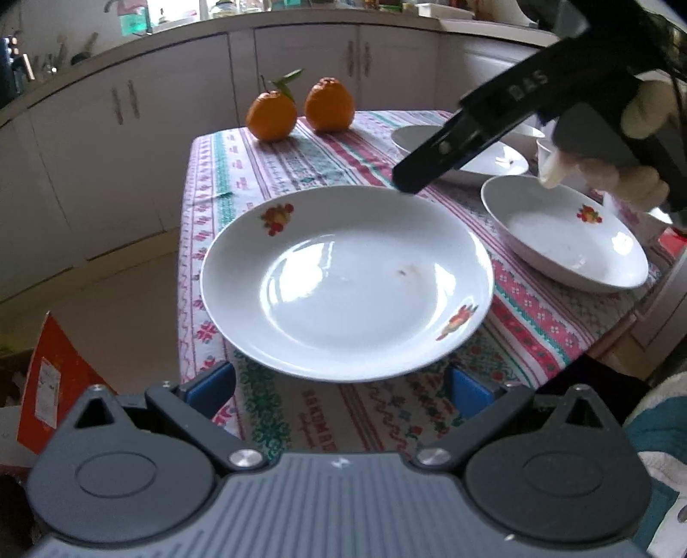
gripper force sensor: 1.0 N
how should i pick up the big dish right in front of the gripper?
grip it gently by the rim and keep it level so it doesn't slip or chip.

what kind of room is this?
a kitchen

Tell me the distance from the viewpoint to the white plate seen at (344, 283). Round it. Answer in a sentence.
That's 22 cm.

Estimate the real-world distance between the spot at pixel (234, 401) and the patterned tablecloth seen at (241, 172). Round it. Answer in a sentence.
It's about 30 cm.

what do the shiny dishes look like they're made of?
they look like glazed ceramic or porcelain.

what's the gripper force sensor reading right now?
1.0 N

